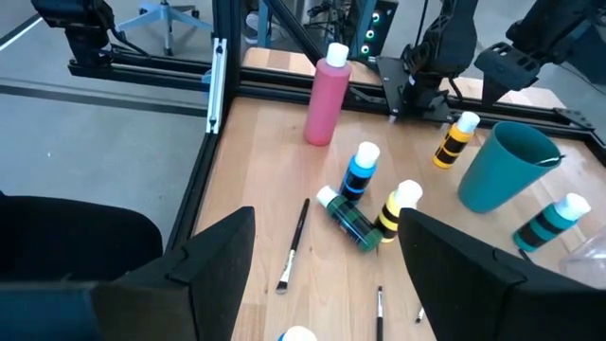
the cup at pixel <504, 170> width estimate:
79 millimeters
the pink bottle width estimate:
47 millimeters
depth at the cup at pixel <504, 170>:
391 millimeters
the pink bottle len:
162 millimeters
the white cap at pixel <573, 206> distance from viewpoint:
368 millimeters
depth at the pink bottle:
419 millimeters
